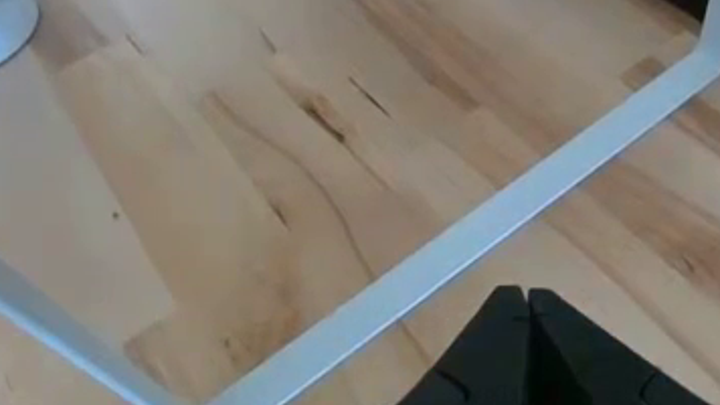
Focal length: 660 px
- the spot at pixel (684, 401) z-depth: 6 centimeters
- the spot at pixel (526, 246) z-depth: 21 centimeters
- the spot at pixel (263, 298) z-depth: 22 centimeters
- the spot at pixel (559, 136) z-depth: 23 centimeters
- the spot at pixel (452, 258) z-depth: 22 centimeters
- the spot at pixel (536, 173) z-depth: 23 centimeters
